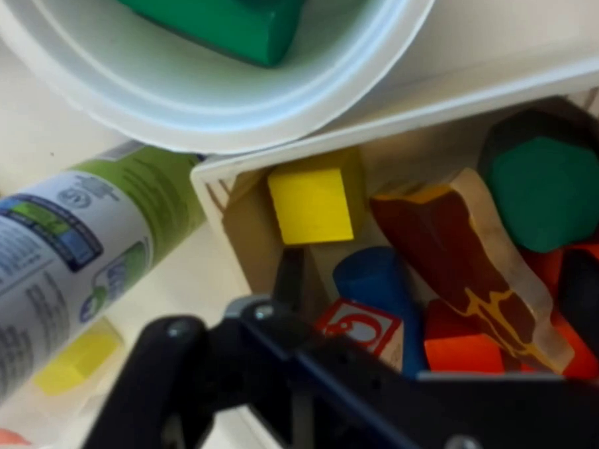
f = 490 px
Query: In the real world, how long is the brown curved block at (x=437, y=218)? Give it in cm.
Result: 8.1
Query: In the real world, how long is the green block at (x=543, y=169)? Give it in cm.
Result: 4.8
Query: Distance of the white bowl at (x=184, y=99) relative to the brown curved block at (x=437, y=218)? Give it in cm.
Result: 9.1
